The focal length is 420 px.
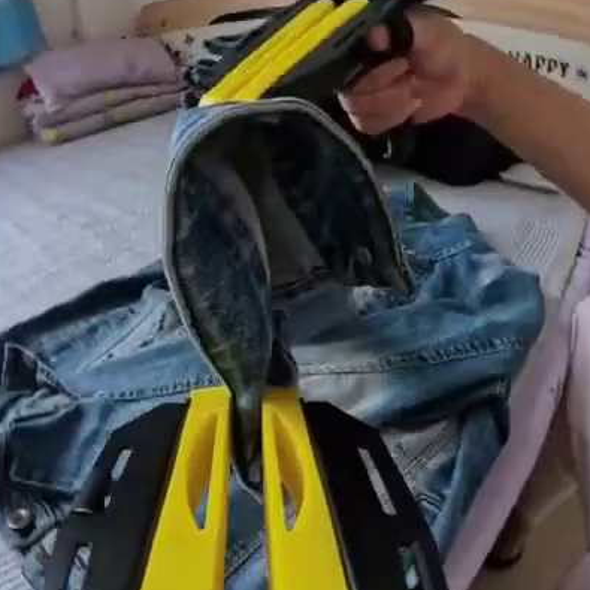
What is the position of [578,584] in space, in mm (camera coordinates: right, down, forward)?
(351, 319, 355)

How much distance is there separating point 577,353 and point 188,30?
2.092 m

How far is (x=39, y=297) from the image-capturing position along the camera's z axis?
590 mm

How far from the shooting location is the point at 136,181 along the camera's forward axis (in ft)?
3.412

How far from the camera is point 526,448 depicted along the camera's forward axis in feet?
1.270

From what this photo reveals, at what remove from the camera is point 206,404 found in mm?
106

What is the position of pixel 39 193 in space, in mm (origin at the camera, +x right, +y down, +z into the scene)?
(-709, -315, 1051)

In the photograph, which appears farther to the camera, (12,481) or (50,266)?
(50,266)

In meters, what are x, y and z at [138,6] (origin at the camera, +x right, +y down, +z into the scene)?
(-0.808, -1.638, 1.974)

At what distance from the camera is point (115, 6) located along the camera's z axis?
6.246 ft

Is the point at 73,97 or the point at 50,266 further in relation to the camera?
the point at 73,97

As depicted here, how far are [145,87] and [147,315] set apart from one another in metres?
1.711

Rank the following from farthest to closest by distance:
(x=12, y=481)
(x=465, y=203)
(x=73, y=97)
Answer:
1. (x=73, y=97)
2. (x=465, y=203)
3. (x=12, y=481)

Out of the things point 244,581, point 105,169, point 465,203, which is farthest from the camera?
point 105,169

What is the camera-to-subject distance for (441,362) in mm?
419

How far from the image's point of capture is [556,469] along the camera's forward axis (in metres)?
0.570

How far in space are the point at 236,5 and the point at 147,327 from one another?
1.741 meters

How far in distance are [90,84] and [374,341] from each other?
1822 millimetres

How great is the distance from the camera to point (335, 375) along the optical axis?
420mm

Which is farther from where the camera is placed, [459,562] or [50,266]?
[50,266]

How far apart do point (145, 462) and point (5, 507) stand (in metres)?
0.309

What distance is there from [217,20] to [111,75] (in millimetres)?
534

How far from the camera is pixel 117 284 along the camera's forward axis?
56.1cm
